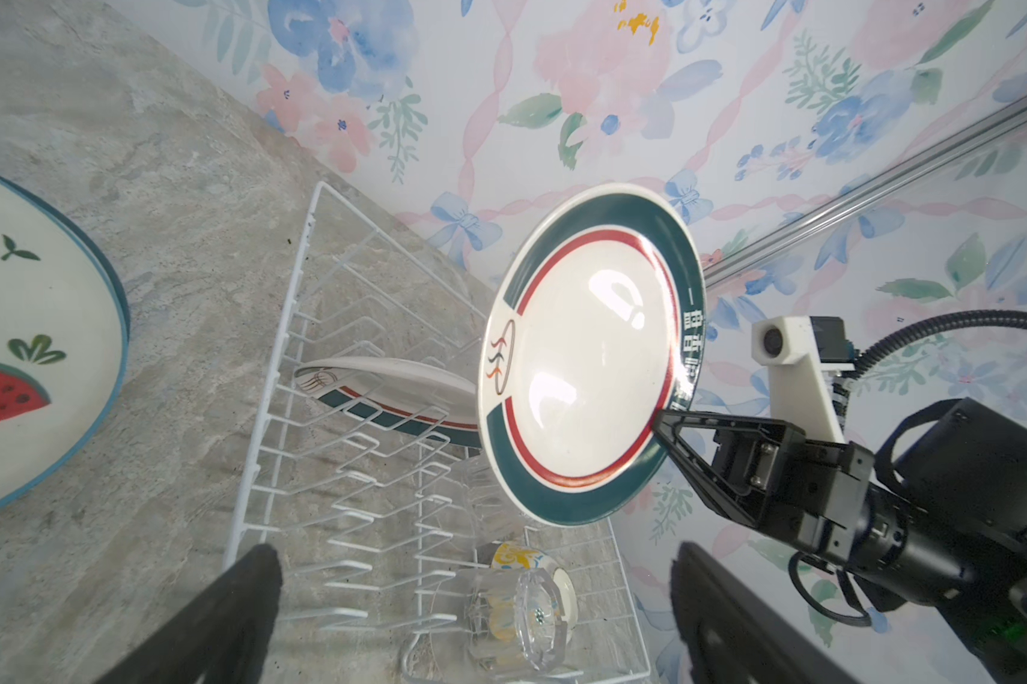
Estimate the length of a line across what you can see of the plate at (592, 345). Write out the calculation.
Actual size: about 17.6 cm
Edges: (549, 523), (633, 186)
Apparent size = sqrt((633 - 549)^2 + (523 - 186)^2) = 347 px
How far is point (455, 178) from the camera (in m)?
0.617
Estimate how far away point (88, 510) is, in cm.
22.6
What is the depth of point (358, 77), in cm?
48.3
